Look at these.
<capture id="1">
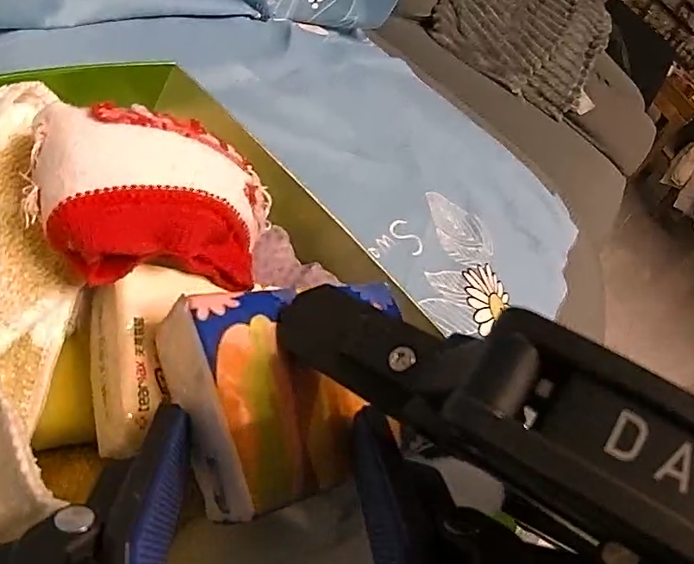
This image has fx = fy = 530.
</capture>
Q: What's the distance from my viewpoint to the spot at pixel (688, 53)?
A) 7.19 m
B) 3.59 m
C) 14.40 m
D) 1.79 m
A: B) 3.59 m
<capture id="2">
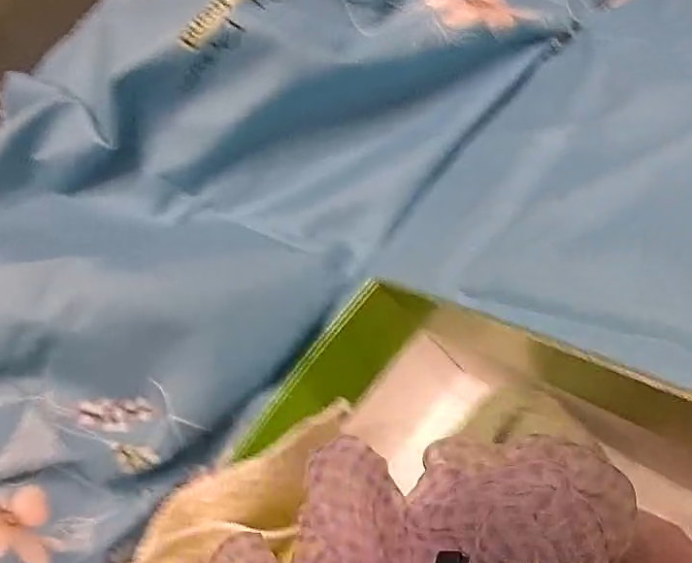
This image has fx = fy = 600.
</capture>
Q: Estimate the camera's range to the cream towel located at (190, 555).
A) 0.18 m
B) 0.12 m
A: A) 0.18 m
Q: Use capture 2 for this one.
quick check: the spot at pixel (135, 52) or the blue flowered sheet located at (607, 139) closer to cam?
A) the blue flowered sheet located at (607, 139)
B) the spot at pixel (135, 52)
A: A) the blue flowered sheet located at (607, 139)
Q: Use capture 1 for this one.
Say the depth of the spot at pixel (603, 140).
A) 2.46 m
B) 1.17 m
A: B) 1.17 m
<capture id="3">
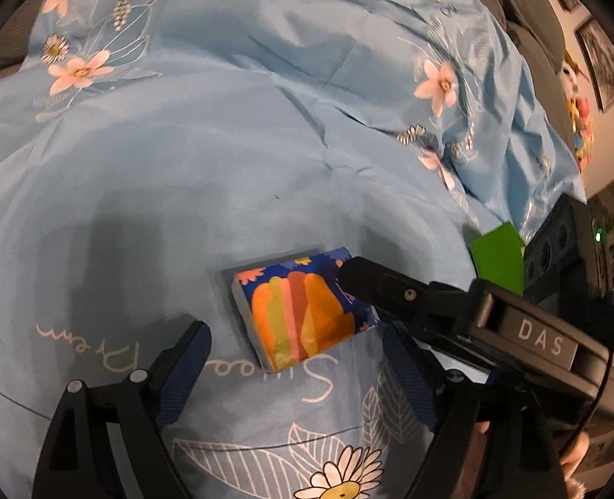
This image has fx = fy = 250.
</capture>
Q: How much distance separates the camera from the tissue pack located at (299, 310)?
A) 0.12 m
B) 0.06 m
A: A) 0.12 m
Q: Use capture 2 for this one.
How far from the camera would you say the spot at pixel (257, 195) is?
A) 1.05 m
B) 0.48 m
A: B) 0.48 m
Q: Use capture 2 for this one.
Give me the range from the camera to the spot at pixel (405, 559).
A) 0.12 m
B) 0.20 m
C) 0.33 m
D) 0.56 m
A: A) 0.12 m
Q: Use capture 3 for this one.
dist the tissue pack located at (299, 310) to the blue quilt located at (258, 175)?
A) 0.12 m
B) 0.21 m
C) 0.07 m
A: A) 0.12 m
